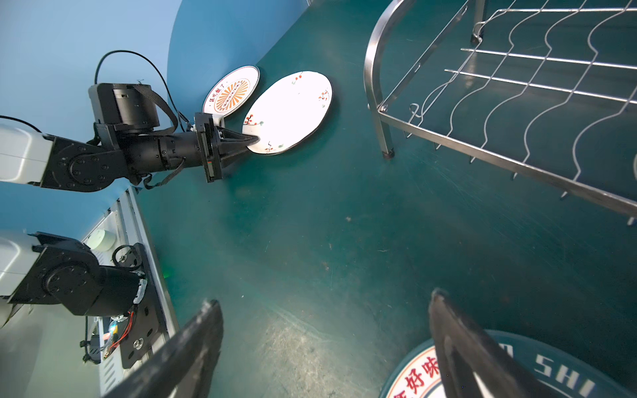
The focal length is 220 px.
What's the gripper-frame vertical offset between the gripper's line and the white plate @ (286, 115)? Move 7 millimeters up.
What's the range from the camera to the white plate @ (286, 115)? Somewhere near 443 millimeters.
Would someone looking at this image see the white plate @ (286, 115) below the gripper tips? No.
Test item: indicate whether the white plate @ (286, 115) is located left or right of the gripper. Left.
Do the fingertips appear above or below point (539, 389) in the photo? In the photo, the fingertips are above point (539, 389).
